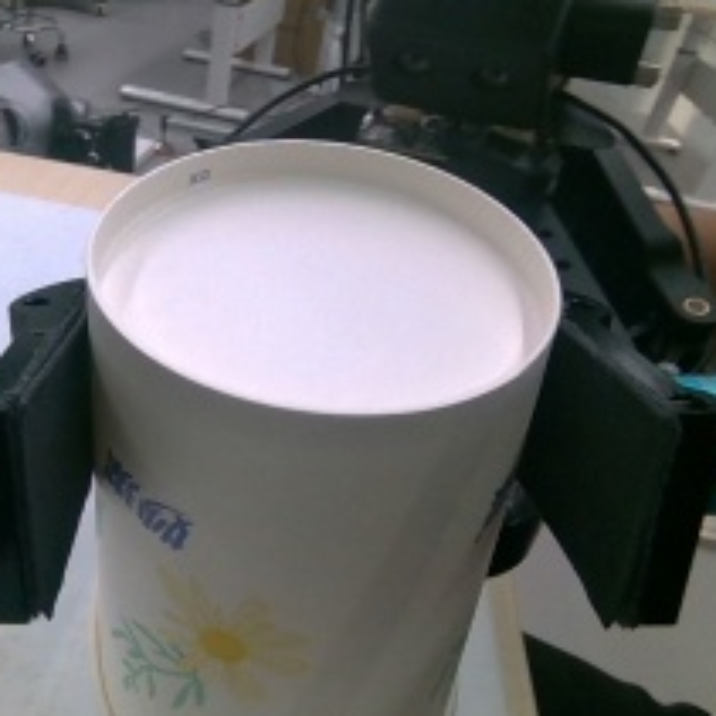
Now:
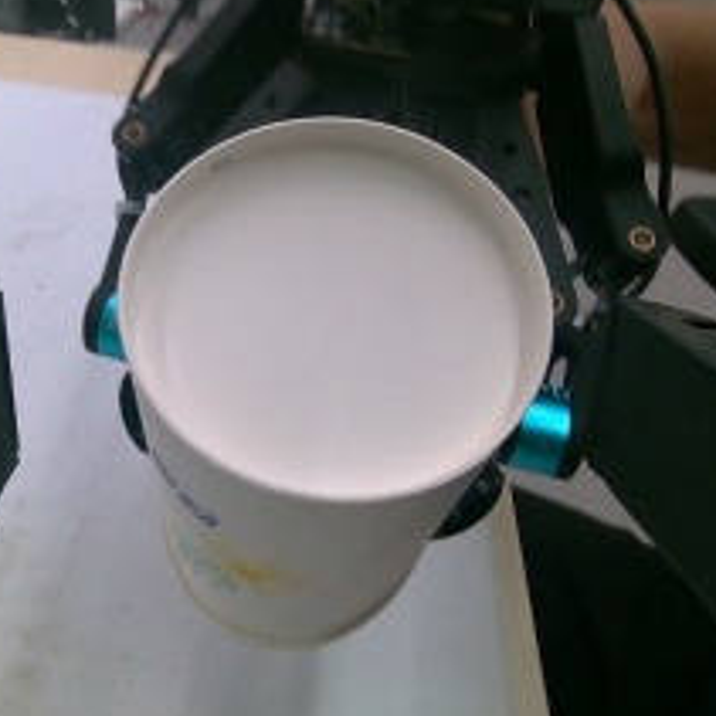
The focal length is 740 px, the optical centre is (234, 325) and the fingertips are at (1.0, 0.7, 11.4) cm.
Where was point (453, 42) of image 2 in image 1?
[485, 151]
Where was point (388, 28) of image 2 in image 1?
[430, 140]
